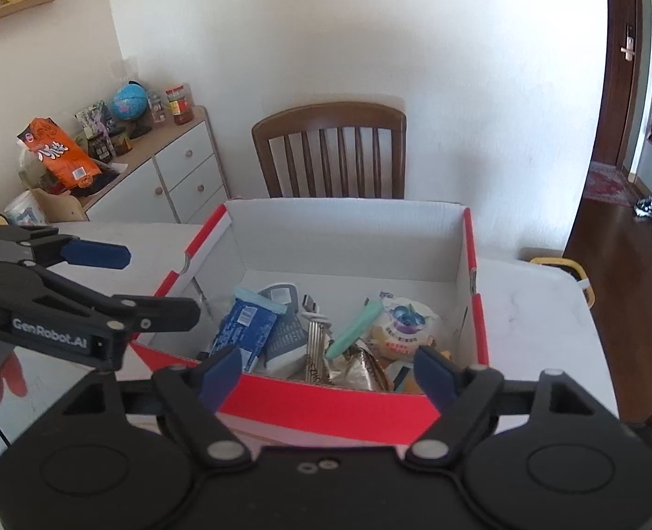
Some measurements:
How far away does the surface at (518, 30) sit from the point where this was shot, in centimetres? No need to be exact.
I'd say 66cm.
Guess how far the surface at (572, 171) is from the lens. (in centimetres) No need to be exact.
The surface at (572, 171) sits about 87cm away.
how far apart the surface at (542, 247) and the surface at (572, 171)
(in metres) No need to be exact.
They're about 0.32m apart.
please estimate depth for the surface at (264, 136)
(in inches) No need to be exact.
38in or so.
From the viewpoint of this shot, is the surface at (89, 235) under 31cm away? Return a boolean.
false
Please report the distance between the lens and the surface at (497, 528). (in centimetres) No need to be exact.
3cm.
